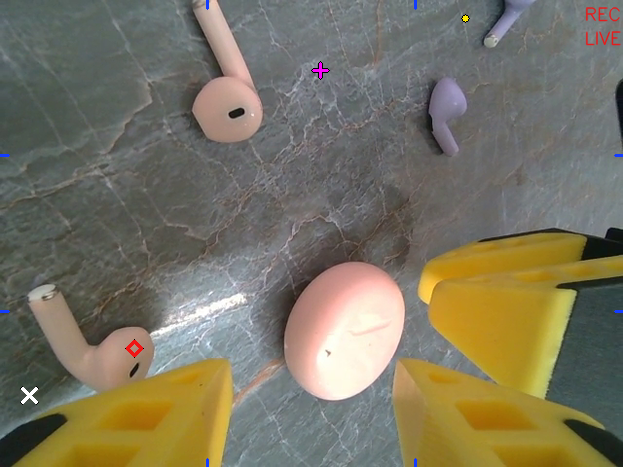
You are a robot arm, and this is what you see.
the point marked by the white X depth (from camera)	9 cm.
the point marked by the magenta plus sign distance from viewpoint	12 cm.
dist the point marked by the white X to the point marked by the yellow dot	19 cm.
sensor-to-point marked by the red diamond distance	9 cm.
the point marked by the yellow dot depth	15 cm.
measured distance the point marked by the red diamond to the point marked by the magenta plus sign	9 cm.
